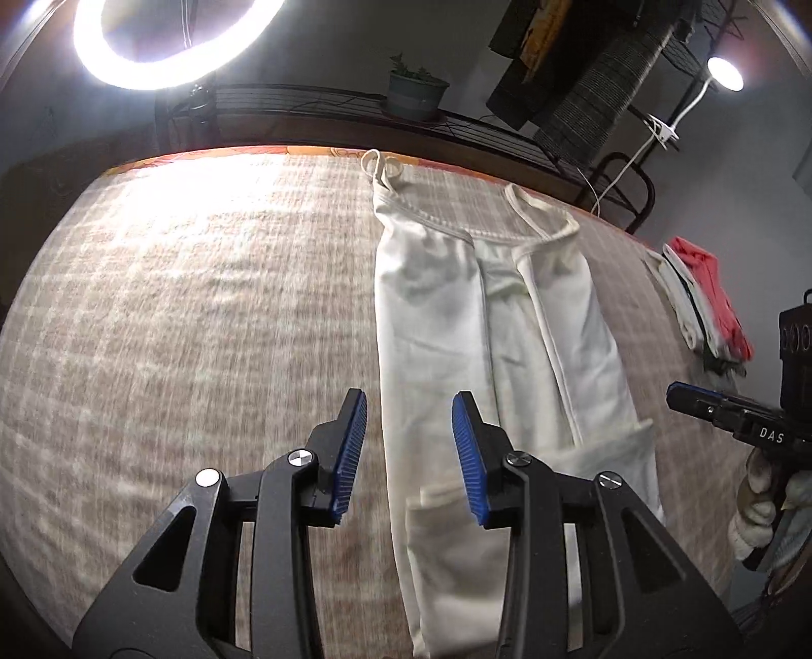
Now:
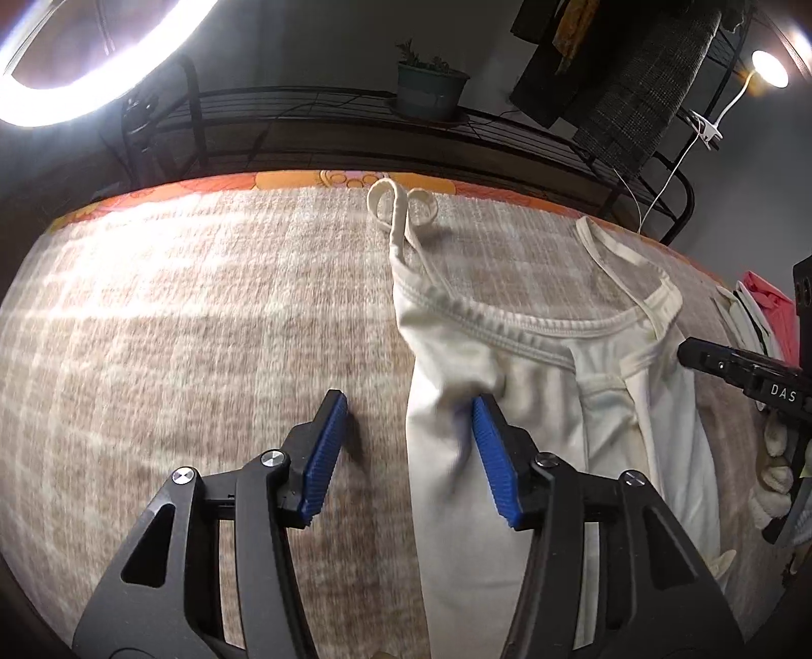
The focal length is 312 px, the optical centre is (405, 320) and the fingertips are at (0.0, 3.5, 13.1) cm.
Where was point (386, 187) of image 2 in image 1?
[373, 155]
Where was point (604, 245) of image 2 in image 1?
[525, 201]
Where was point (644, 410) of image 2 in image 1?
[533, 288]
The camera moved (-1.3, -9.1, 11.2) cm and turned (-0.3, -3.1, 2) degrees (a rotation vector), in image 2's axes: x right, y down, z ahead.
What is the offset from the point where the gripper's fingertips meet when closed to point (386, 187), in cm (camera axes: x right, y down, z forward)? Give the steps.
Match in image 1: (373, 155)
Lens distortion: too large to triangulate
Depth by eye ≈ 20.6 cm
Right of the camera ≈ -1.4 cm
Down from the camera ≈ -9.4 cm
Offset = (right, down, depth) - fingertips = (-1.4, -9.4, 20.6) - (0.0, 3.5, 13.1) = (-1.4, -12.9, 7.5) cm
Would closing now pinch that exact spot? no
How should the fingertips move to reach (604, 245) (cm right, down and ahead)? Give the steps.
Match in image 1: (525, 201)
Lens distortion: too large to triangulate
Depth by eye ≈ 24.2 cm
Right of the camera ≈ 18.5 cm
Down from the camera ≈ -7.1 cm
Offset = (right, down, depth) - fingertips = (18.5, -7.1, 24.2) - (0.0, 3.5, 13.1) = (18.5, -10.6, 11.1) cm
Would closing now pinch that exact spot? no
